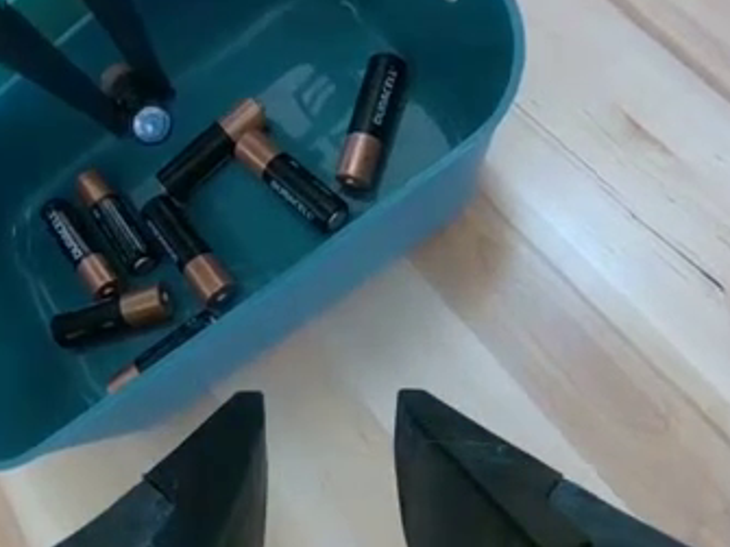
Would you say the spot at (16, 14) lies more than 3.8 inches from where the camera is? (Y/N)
Y.
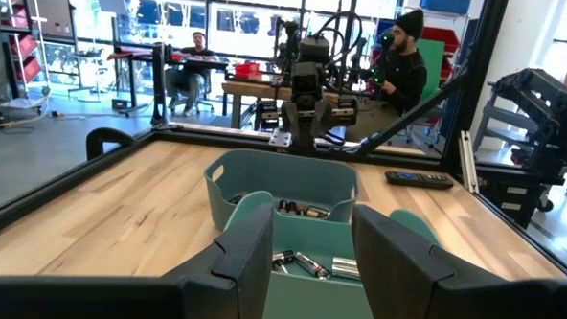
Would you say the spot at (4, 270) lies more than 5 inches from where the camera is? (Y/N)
Y.
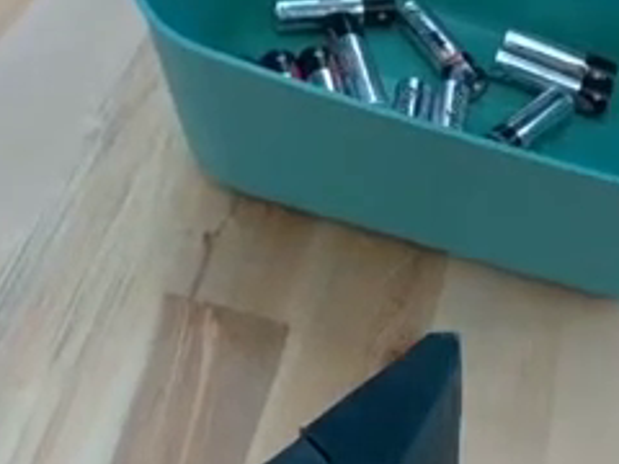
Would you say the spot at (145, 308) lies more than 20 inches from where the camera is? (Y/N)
N.
